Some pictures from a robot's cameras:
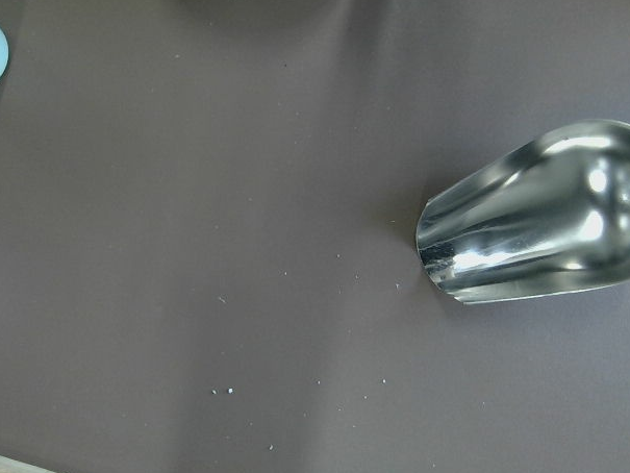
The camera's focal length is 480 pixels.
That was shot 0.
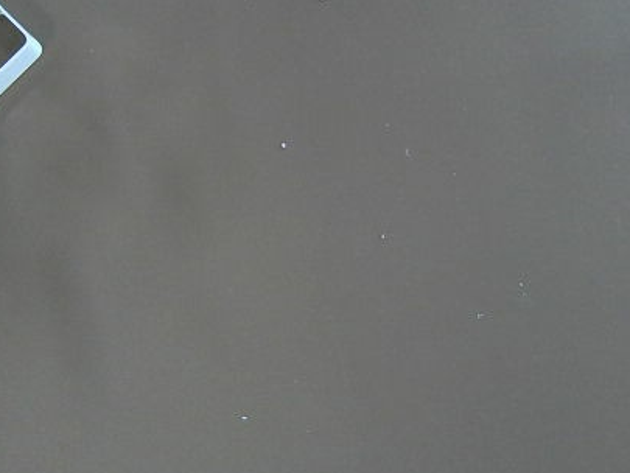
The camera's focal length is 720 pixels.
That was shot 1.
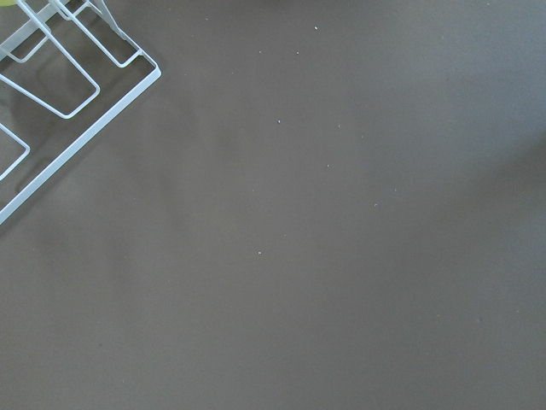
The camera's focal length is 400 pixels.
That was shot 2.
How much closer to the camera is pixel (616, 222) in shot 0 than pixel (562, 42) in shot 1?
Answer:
6.6 cm.
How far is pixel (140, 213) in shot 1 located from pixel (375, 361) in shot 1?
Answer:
About 13.4 cm.
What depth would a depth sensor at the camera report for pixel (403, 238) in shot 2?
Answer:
About 38.2 cm.
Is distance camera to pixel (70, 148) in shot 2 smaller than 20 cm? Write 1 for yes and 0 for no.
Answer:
0
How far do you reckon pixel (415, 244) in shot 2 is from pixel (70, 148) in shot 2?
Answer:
About 34.3 cm.
